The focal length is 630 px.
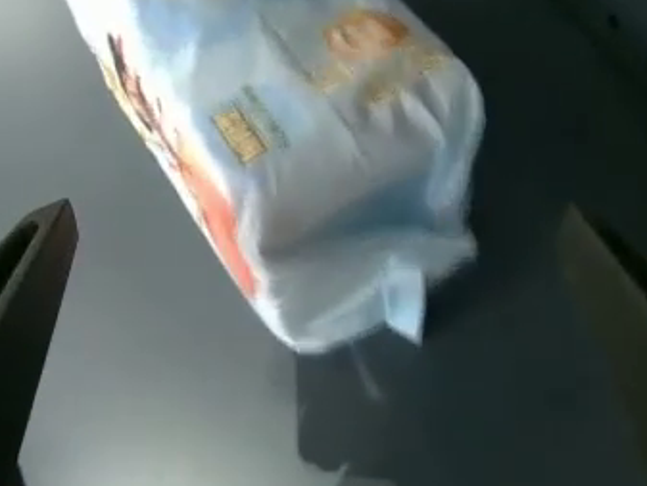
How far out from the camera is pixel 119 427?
23.6 centimetres

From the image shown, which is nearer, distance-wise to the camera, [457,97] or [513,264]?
[457,97]

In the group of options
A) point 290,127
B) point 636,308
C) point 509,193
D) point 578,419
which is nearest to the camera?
point 636,308

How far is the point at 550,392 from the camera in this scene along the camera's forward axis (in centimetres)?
23.3

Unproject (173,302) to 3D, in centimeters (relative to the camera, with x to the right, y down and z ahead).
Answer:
(-6.1, 2.4, 25.2)

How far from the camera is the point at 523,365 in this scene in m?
0.237

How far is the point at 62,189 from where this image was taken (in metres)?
0.275

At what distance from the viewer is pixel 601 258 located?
114 millimetres

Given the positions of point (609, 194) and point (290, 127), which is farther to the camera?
point (609, 194)

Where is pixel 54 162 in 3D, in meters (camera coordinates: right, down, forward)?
(-0.123, -0.037, 0.281)

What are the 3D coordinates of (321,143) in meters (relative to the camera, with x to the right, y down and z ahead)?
(-0.001, -0.024, 0.151)

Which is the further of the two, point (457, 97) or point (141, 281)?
point (141, 281)

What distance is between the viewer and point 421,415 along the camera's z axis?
0.764 ft

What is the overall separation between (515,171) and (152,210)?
0.152 meters

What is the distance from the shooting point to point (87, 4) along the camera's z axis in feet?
0.634

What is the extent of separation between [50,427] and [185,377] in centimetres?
5.6

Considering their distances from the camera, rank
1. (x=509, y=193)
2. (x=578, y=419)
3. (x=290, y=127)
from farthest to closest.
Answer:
(x=509, y=193) → (x=578, y=419) → (x=290, y=127)

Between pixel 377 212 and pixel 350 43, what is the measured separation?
44 millimetres

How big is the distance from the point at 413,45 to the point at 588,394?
0.143 meters

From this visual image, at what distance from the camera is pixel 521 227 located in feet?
0.842

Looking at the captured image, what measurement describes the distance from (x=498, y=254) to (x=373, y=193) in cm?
11.6

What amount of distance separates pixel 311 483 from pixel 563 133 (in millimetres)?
172

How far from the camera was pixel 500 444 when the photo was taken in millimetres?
228
